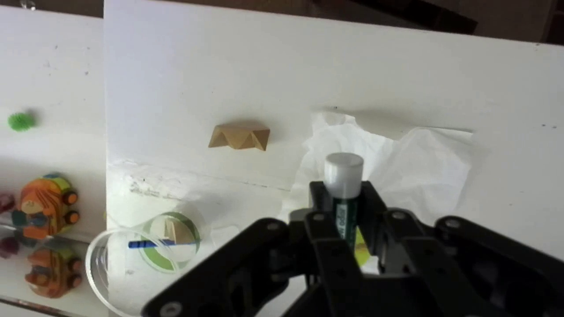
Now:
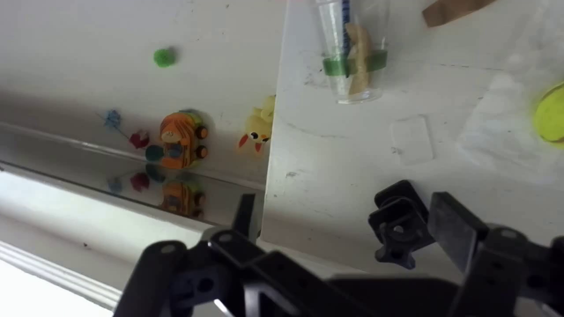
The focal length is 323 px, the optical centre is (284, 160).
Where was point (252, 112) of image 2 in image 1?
hidden
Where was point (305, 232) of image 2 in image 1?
out of view
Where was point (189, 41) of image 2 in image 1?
[49, 105]
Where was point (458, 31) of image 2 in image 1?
[255, 156]
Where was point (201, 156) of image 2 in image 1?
[70, 222]
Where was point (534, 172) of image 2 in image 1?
hidden
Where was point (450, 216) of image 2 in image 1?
on the gripper
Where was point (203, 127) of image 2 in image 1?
[72, 193]
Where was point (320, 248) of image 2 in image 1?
out of view
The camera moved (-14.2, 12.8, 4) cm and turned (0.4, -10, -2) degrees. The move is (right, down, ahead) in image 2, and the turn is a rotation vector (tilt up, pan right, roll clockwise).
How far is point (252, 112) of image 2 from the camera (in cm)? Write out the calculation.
In image 1: hidden, so can't triangulate
Depth ~ 64.0 cm
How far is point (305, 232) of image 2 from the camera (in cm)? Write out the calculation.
In image 1: out of view, so can't triangulate
Depth ~ 43.0 cm
